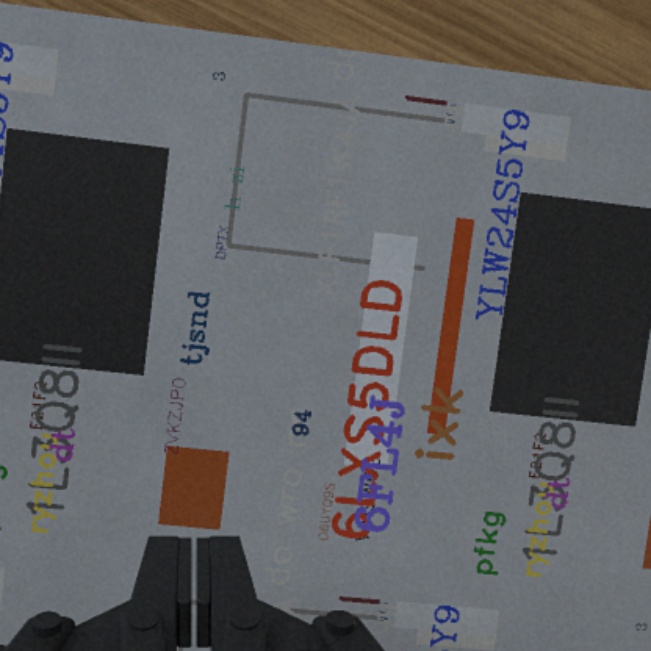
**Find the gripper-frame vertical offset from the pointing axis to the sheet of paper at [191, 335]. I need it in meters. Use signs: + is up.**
0.035

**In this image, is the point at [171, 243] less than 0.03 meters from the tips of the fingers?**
no

